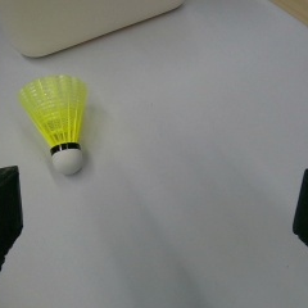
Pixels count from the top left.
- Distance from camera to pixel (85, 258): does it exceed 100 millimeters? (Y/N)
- Y
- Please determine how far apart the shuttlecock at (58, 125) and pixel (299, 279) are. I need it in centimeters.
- 22.3 centimeters
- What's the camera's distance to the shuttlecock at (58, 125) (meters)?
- 0.234 meters
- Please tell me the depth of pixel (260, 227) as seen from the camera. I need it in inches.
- 9.1 inches
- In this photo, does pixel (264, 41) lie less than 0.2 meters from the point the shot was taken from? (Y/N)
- N
